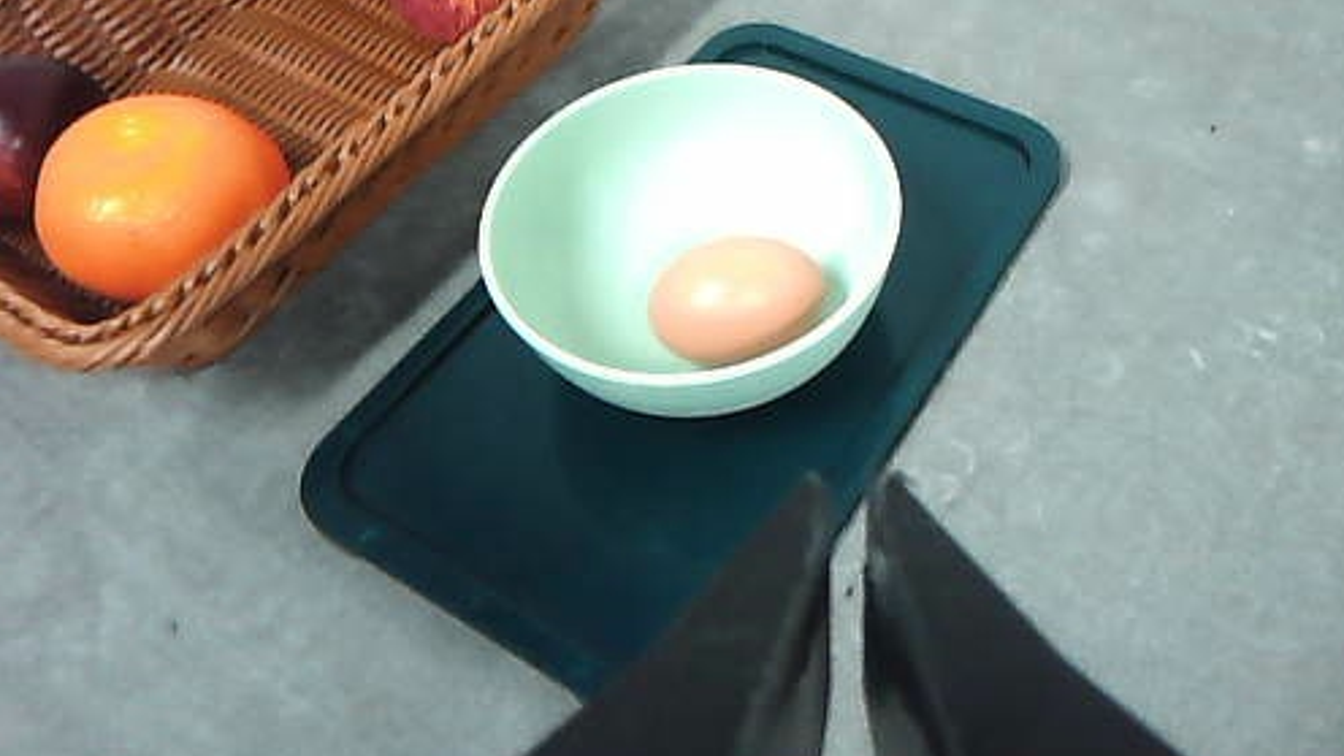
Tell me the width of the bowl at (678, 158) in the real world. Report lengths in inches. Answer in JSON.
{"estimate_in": 5.2}
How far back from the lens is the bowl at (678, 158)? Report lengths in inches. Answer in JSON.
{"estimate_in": 17.4}
